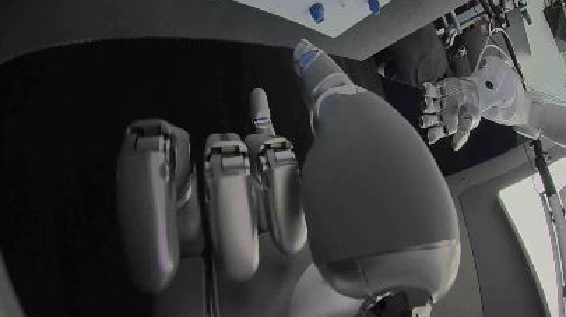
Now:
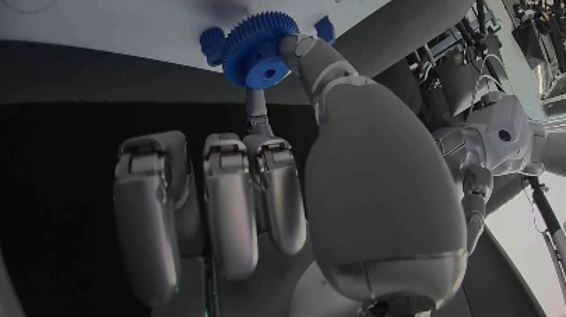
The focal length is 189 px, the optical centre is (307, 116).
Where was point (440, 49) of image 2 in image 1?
[467, 17]
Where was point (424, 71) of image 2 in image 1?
[450, 37]
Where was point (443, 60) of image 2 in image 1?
[471, 28]
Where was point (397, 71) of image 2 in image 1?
[424, 35]
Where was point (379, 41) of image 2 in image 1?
[408, 9]
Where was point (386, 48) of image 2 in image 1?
[413, 15]
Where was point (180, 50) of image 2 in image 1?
[299, 13]
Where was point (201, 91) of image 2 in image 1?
[293, 38]
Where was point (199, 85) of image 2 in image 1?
[293, 34]
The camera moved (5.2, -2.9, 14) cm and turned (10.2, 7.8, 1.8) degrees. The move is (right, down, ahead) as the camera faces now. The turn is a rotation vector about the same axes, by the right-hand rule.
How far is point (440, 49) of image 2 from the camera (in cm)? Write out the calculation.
In image 1: (467, 17)
Lens distortion: too large to triangulate
Depth: about 114.0 cm
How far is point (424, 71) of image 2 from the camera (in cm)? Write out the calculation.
In image 1: (450, 37)
Lens distortion: too large to triangulate
Depth: about 133.7 cm
